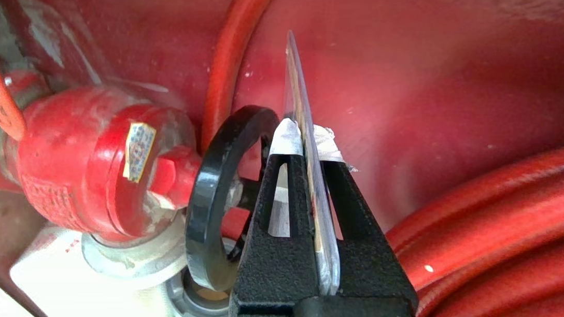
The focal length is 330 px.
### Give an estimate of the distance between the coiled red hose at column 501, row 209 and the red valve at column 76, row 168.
Best guess: 22.6 centimeters.

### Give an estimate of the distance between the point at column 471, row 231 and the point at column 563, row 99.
Best guess: 9.9 centimeters.

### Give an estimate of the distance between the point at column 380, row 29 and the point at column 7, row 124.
Best guess: 21.2 centimeters.

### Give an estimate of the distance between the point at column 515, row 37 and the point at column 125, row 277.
Best guess: 31.6 centimeters.

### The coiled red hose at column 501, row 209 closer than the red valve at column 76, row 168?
yep

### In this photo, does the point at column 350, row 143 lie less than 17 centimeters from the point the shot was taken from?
nope

